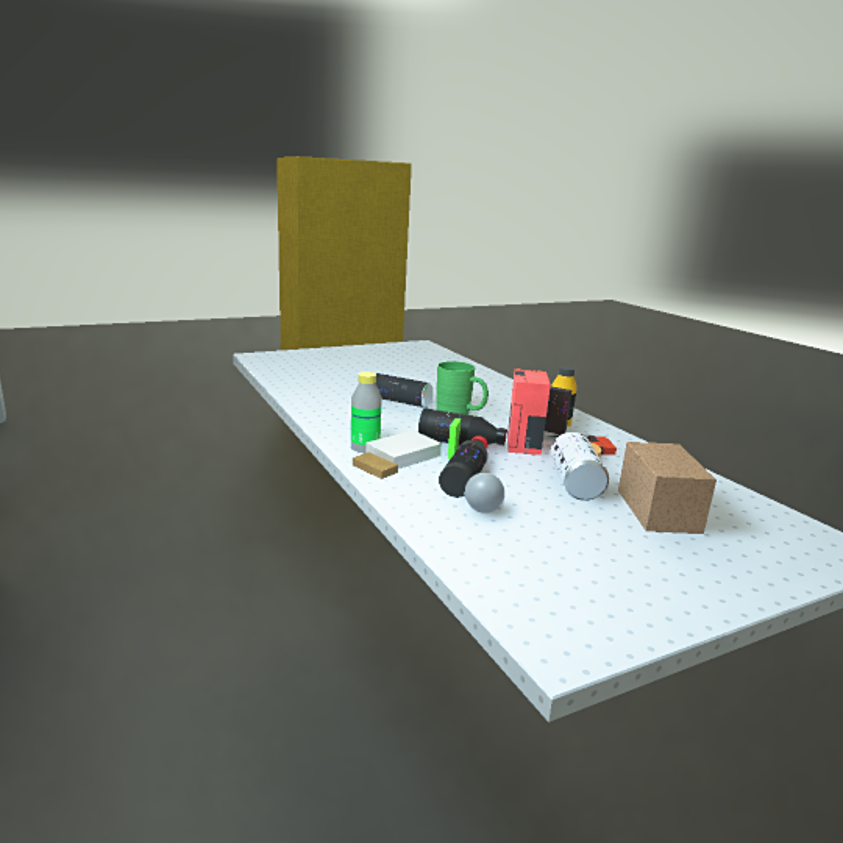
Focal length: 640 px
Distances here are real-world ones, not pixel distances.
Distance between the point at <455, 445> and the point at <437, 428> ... 6.3 centimetres
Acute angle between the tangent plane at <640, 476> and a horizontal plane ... 90 degrees
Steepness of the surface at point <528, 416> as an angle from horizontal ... 90 degrees
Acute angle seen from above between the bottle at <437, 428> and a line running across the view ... 18 degrees
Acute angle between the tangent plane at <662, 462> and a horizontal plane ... 0 degrees
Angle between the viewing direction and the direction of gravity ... 70 degrees
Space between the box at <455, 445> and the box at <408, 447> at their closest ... 1.4 centimetres
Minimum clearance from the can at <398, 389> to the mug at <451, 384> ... 2.1 centimetres
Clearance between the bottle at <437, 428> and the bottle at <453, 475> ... 1.9 centimetres
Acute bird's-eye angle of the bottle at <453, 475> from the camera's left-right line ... 72 degrees
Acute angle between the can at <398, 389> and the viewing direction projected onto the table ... 66 degrees
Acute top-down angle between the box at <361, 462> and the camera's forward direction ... 49 degrees
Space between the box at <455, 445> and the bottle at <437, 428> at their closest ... 0.9 centimetres
